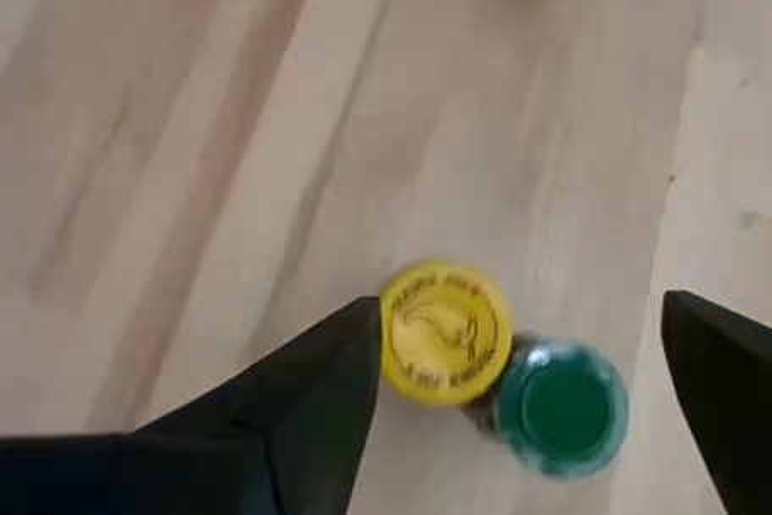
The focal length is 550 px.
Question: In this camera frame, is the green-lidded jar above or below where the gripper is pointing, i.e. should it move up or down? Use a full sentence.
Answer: In my own camera frame, to point at the green-lidded jar I have to go down.

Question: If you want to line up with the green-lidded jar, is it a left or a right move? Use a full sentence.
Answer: Relative to the end effector, the green-lidded jar falls on the right.

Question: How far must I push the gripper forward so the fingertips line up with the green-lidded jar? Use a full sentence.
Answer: Projected onto the approach axis, the distance from the fingertips to the green-lidded jar comes to 5.4 centimeters.

